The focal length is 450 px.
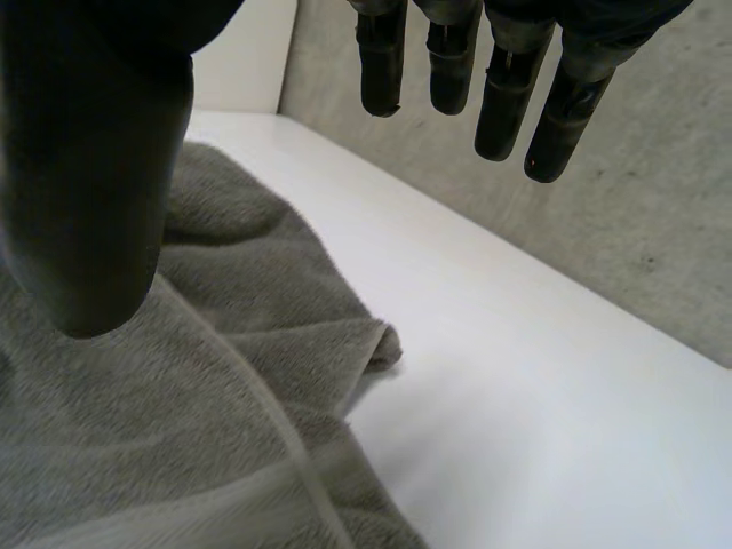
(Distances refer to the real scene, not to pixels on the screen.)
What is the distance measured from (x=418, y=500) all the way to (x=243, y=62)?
85.8cm

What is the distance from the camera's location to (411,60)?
0.775 m

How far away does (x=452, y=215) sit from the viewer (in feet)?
2.490

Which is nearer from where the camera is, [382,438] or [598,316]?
[382,438]

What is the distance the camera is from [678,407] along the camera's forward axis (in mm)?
464

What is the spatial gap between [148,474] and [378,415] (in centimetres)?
16.0

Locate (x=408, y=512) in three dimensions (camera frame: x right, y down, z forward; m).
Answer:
(0.028, 0.147, 0.271)

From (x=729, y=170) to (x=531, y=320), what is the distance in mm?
295

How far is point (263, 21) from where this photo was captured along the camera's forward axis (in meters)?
0.866

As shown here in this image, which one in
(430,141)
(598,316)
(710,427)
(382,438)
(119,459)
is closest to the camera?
(119,459)

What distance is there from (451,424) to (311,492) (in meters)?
0.147

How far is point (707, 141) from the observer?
0.537 m

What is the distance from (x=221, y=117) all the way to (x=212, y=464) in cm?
75.8

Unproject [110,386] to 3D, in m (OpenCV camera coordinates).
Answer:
(-0.147, 0.067, 0.261)

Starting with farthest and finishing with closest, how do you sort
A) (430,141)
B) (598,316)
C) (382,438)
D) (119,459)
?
(430,141) > (598,316) > (382,438) > (119,459)

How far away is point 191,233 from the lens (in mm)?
369

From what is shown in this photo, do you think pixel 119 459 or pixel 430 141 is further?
pixel 430 141

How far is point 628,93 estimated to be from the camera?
57.9cm

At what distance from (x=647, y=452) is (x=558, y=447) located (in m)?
0.096

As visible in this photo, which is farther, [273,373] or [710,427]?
[710,427]

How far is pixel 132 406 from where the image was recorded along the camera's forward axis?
25.6 centimetres

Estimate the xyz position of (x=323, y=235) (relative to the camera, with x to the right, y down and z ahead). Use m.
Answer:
(-0.048, -0.044, 0.563)

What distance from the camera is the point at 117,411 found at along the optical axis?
0.252 m
